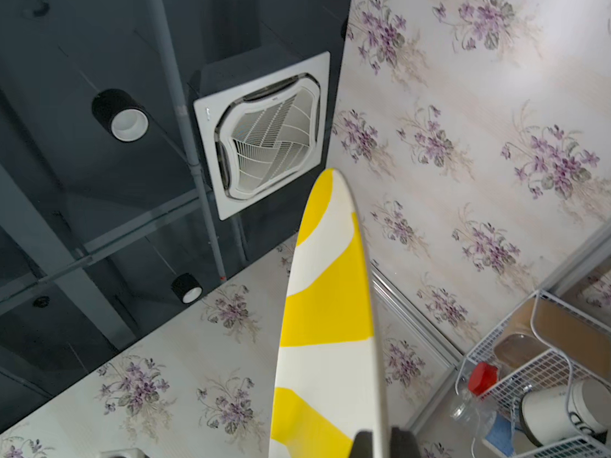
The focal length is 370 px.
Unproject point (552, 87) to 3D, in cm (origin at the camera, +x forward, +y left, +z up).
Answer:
(45.9, -34.0, 18.3)

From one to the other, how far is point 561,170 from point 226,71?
2156mm

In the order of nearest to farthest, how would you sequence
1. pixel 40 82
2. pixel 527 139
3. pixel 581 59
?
pixel 581 59 < pixel 527 139 < pixel 40 82

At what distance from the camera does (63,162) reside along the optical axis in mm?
2732

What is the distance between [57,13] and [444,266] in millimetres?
2438

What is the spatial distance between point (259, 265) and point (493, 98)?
2.257 ft

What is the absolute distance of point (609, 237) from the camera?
431 millimetres

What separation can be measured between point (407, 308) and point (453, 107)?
51.5cm

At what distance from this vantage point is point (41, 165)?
2.660 meters

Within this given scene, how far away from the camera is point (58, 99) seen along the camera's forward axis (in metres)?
2.506

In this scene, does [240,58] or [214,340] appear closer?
[214,340]

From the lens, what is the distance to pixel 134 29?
252.8 centimetres

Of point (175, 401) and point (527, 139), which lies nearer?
point (527, 139)

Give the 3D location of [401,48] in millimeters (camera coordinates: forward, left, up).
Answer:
(630, -171, 293)

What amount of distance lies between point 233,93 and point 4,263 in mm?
1716

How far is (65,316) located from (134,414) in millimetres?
2689

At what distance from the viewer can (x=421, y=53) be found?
60.4 cm

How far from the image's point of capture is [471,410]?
2.035 ft

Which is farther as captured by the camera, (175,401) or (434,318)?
(434,318)

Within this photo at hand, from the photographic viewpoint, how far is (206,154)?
2.355 m

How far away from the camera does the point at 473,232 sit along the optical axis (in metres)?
0.677

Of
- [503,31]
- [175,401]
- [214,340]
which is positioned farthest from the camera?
[214,340]

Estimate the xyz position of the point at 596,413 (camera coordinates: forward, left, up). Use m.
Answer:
(0.433, -0.398, -0.237)
